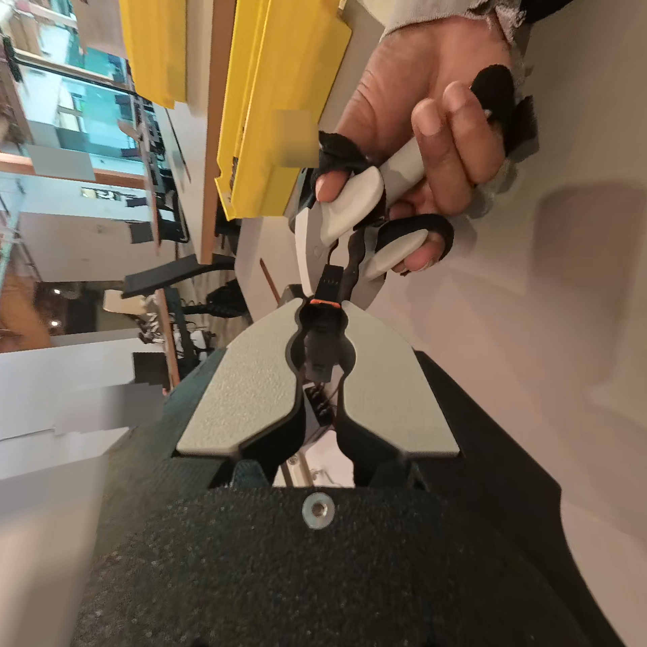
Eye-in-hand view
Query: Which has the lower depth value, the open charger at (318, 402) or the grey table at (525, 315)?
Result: grey table
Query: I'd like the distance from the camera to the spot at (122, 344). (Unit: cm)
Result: 460.8
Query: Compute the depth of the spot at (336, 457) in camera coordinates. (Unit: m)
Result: 0.440
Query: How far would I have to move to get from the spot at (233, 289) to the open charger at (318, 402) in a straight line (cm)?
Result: 234.3
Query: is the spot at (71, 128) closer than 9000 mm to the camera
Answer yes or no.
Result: Yes.
